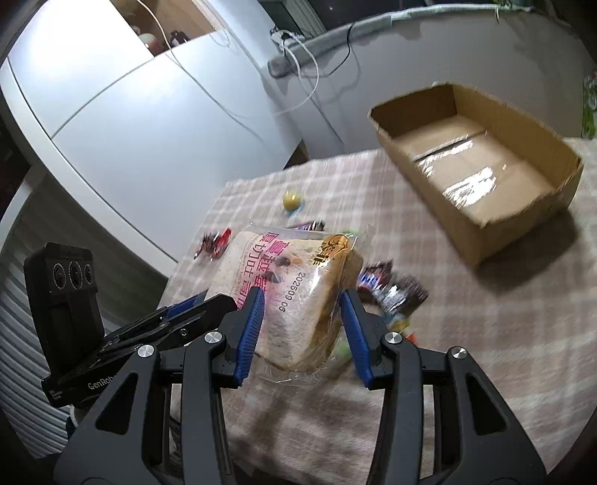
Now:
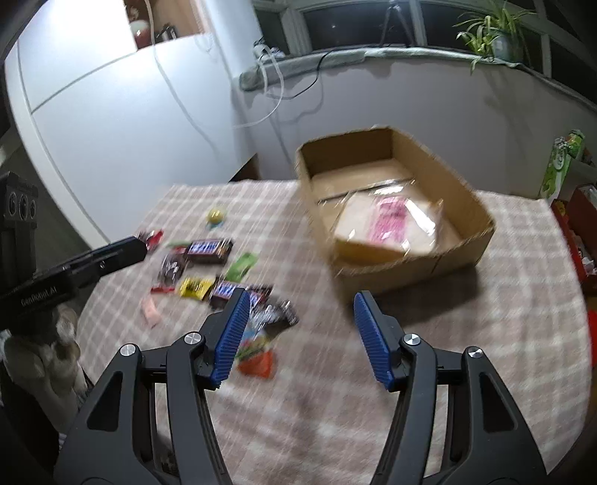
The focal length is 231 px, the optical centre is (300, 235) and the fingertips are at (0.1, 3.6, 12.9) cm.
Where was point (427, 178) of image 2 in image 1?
[502, 127]
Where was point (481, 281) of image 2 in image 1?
[576, 223]
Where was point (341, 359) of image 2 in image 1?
[483, 328]
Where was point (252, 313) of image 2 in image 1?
[381, 294]
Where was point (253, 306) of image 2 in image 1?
[376, 287]
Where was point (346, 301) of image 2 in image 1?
[476, 261]
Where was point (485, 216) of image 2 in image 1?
[571, 156]
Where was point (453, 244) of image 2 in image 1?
[545, 189]
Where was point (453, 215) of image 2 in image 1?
[537, 160]
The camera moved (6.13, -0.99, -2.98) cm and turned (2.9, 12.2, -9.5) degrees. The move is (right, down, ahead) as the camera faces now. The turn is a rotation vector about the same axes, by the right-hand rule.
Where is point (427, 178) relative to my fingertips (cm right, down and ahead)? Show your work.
In image 1: (502, 127)
Lens distortion: too large to triangulate
Depth ≈ 26.9 cm
Right of the camera ≈ 17.1 cm
Down from the camera ≈ -7.7 cm
Offset = (right, down, depth) - fingertips = (17.1, -7.7, 26.9) - (0.1, 3.6, 12.9) = (17.0, -11.3, 14.0) cm
Between the fingers? no
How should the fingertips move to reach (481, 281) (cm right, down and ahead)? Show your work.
In image 1: (576, 223)
Lens distortion: too large to triangulate
Depth ≈ 18.0 cm
Right of the camera ≈ 18.8 cm
Down from the camera ≈ 4.8 cm
Offset = (right, down, depth) - fingertips = (18.8, 4.8, 18.0) - (0.1, 3.6, 12.9) = (18.7, 1.2, 5.1) cm
Between the fingers? no
